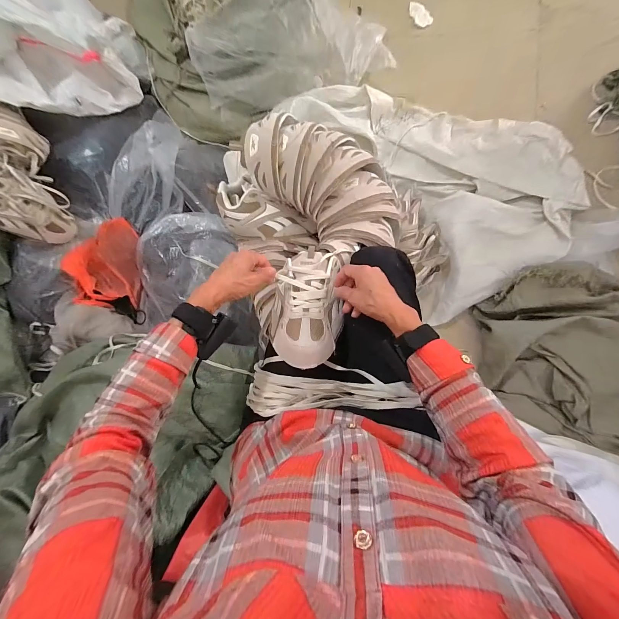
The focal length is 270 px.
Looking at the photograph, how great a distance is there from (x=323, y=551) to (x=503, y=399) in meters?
0.812

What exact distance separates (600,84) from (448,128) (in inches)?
18.18

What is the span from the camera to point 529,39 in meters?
0.840

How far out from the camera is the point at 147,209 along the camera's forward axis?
0.830 meters

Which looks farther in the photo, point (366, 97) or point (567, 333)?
point (366, 97)

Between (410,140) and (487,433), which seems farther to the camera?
(410,140)

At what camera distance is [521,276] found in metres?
0.676

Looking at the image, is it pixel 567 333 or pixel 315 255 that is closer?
pixel 315 255

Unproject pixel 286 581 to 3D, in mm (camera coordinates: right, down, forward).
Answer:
(-14, 157, 158)

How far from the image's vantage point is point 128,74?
83.3cm

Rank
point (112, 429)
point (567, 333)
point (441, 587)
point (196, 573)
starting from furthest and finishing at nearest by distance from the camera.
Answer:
point (567, 333) → point (112, 429) → point (196, 573) → point (441, 587)

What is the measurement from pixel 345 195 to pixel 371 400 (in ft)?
1.213

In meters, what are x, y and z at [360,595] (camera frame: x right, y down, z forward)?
(0.030, 0.168, 0.160)

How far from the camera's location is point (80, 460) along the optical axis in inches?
9.60

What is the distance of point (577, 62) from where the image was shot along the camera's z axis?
0.773m

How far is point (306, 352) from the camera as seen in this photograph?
41.8 cm

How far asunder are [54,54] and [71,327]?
2.923ft

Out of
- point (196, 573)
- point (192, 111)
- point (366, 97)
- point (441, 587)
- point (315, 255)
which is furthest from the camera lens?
point (192, 111)

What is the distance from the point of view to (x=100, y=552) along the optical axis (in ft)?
0.598

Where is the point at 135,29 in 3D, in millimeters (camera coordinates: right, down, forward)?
(-564, -906, 885)

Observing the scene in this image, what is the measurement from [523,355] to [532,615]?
2.251 ft

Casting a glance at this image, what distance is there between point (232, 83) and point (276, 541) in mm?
1078

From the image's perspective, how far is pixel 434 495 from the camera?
216 millimetres
